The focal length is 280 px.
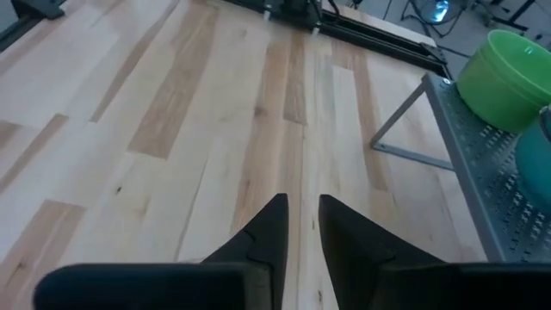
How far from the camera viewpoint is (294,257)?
298 millimetres

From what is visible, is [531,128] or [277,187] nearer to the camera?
[531,128]

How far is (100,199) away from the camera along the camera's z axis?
0.28 meters

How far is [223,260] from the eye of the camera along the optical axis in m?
0.06

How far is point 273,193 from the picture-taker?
1.104ft

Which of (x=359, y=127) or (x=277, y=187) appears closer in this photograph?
(x=277, y=187)

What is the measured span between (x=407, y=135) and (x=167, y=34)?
1.436 feet

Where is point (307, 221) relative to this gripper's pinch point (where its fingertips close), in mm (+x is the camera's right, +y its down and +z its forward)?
(25, 57, 218)

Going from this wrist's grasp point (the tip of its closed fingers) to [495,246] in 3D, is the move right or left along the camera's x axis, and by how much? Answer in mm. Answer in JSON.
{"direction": "right", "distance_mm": 153}

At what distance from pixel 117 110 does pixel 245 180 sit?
0.591 ft

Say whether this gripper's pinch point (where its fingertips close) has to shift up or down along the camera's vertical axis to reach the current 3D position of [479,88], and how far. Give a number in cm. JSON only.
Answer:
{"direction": "up", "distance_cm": 9.2}

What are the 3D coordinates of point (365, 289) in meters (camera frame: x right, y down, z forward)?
(0.021, 0.031, 0.064)

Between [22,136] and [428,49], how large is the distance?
79.0 centimetres

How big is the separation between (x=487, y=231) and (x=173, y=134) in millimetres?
331

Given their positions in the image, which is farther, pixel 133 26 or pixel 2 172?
pixel 133 26

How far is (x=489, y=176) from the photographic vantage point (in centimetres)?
25.2

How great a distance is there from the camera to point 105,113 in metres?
0.33

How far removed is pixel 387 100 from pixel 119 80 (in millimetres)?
448

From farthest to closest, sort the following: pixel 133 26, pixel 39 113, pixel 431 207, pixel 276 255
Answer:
pixel 133 26 → pixel 431 207 → pixel 39 113 → pixel 276 255

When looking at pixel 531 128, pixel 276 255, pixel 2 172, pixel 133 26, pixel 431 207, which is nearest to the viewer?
pixel 276 255

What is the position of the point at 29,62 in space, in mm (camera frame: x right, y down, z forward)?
(-309, -118, 344)

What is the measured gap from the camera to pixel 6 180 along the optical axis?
26.0cm

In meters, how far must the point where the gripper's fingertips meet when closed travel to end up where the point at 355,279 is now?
0.04

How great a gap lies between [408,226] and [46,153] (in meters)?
0.43

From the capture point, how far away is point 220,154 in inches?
13.66

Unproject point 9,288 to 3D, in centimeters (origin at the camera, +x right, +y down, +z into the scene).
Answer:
(-21.0, 10.2, 21.7)

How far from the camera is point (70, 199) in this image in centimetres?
26.7
